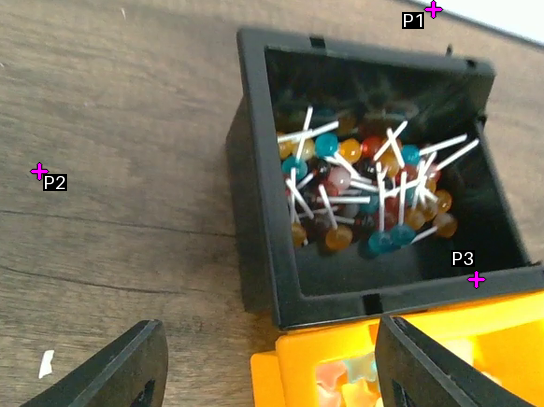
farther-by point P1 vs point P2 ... 16.0 cm
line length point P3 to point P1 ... 29.8 cm
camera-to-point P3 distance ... 14.3 cm
